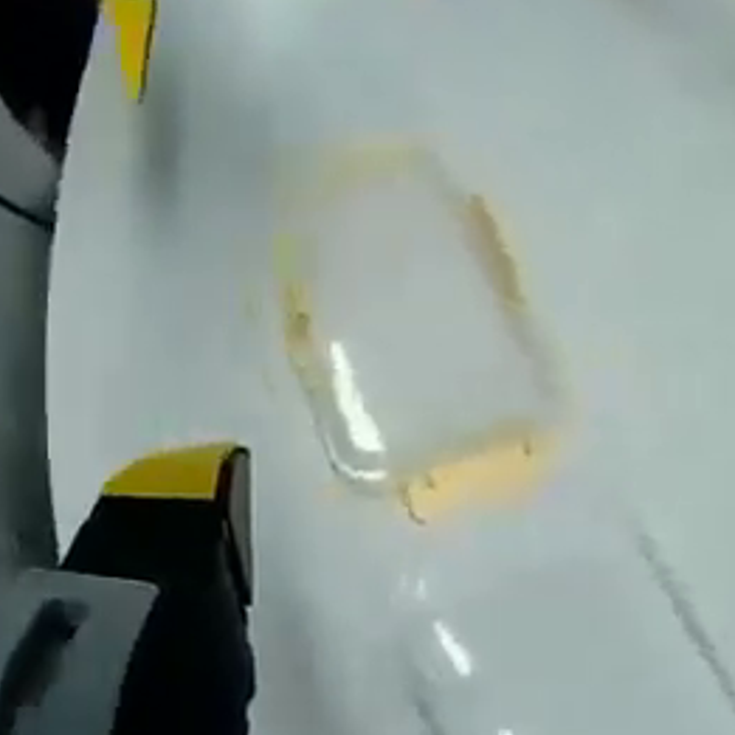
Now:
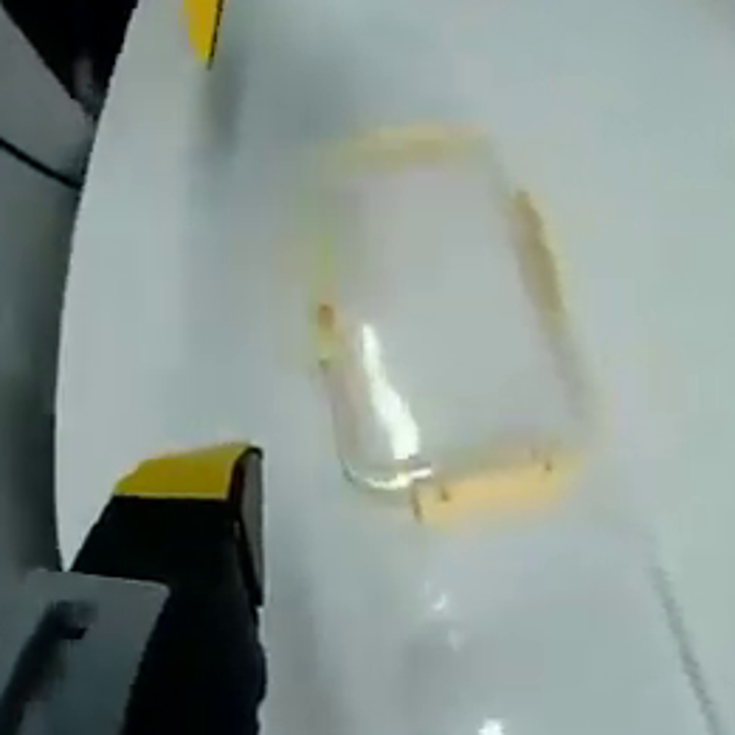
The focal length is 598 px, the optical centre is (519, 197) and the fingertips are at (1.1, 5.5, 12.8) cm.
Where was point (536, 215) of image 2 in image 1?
[491, 219]
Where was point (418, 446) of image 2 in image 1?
[391, 442]
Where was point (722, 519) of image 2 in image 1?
[706, 492]
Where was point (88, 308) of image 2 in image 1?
[63, 333]
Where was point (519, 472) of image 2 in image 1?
[499, 457]
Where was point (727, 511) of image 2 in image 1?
[711, 484]
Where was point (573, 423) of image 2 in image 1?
[546, 410]
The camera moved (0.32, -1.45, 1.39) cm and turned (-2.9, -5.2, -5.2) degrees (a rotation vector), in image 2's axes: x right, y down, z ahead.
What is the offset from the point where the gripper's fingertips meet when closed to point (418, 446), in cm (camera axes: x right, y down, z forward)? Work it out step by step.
Same point in image 1: (391, 442)
Lens distortion: significant, but it mostly cancels in the depth
Without the rotation = (391, 442) rotated by (2.9, 5.2, 5.2) degrees = (429, 394)
Shift in y = 394 − 446 = -52 px
Pixels from centre = 394 − 197 = 197 px
Depth = (focal length × move down − pixels from centre × move ahead) / shift = (598 × (-1.45) − 197 × 1.39) / (-52) = (-867.1 − 273.83) / (-52) = -1140.93 / (-52) = 21.9 cm
Right of the camera ≈ -4.0 cm
Down from the camera ≈ 9.8 cm
Offset = (right, down, depth) − fingertips = (-4.0, 9.8, 21.9) − (1.1, 5.5, 12.8) = (-5.1, 4.3, 9.1) cm
If I closed now, would that point be between the fingertips? no
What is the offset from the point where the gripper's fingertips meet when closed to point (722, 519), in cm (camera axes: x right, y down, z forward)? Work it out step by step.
Same point in image 1: (706, 492)
Lens distortion: too large to triangulate
Estimated depth ≈ 22.2 cm
Right of the camera ≈ 8.8 cm
Down from the camera ≈ 14.0 cm
Offset = (right, down, depth) − fingertips = (8.8, 14.0, 22.2) − (1.1, 5.5, 12.8) = (7.7, 8.5, 9.4) cm
If I closed now, would that point be between the fingertips? no
